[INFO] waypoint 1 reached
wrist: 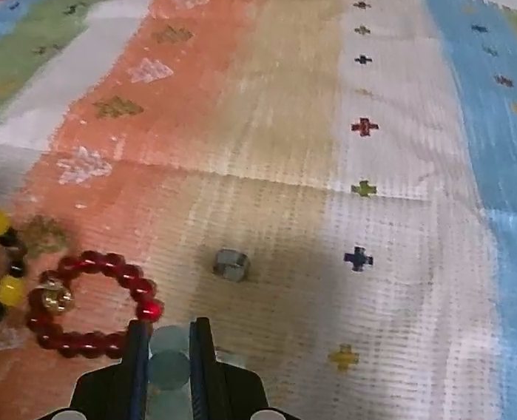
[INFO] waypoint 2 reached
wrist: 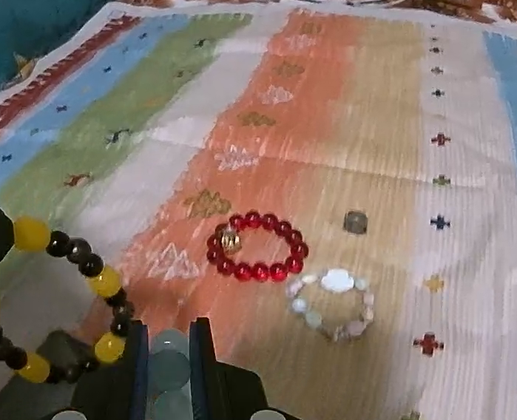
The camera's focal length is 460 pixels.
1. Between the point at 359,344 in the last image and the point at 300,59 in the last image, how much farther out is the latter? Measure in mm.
308
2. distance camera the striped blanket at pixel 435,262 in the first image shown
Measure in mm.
246
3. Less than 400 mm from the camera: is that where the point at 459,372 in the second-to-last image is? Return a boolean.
true
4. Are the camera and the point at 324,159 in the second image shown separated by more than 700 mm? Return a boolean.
false
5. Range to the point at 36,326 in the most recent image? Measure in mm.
289
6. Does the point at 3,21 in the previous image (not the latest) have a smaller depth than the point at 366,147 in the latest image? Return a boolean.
false
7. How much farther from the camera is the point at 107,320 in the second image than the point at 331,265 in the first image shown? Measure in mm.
46
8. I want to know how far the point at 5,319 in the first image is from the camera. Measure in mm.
219
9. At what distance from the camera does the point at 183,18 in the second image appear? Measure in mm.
756
